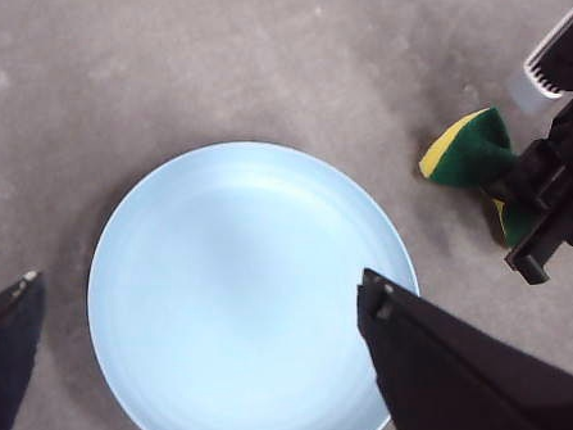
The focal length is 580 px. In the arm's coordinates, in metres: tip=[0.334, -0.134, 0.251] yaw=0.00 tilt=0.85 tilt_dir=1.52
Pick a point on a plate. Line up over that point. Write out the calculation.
Plate: at (250, 307)
Where the gripper would land: (180, 409)
Offset right in the image ≈ 0.045 m
Offset up in the image ≈ 0.060 m
Image right, in the arm's axes = (cos(yaw), sin(yaw)) = (cos(0.00), sin(0.00)) = (1.000, 0.000)
Image up, in the arm's axes = (-sin(yaw), cos(yaw)) = (0.000, 1.000)
Move = offset right * image right + offset up * image up = 0.045 * (1.000, 0.000) + 0.060 * (0.000, 1.000) = (0.045, 0.060) m
Target = tip + move = (0.334, -0.134) + (0.045, 0.060) = (0.379, -0.074) m
Distance to move = sqrt(0.045^2 + 0.060^2) = 0.075 m
Already lined up (within 0.02 m)? 0.075 >= 0.02, so no
